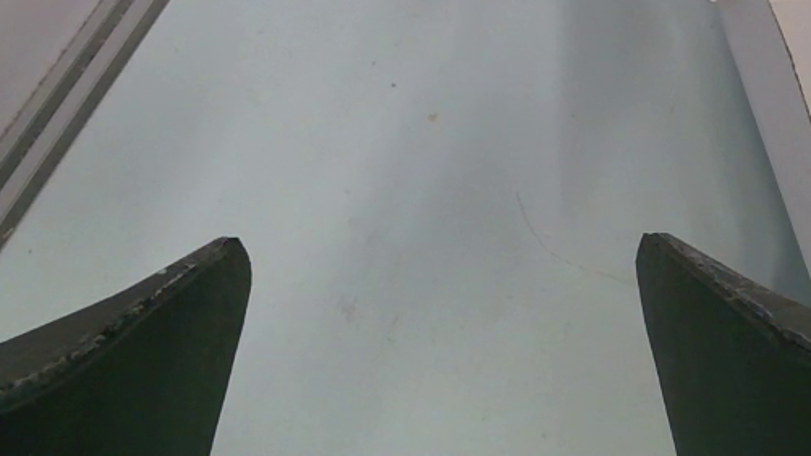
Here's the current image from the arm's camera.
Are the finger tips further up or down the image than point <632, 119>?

Down.

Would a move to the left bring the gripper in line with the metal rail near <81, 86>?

Yes.

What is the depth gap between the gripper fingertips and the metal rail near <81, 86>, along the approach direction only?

8.6in.

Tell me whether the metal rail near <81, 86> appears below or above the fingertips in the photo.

Above.

